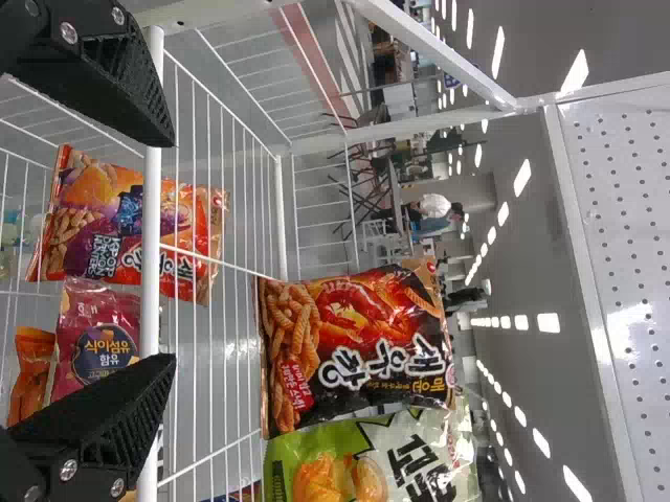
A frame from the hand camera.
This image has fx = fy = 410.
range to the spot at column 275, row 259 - 53.3 cm
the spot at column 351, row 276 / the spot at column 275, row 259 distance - 12.6 cm
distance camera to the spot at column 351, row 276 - 45.1 cm
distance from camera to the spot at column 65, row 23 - 9.9 cm
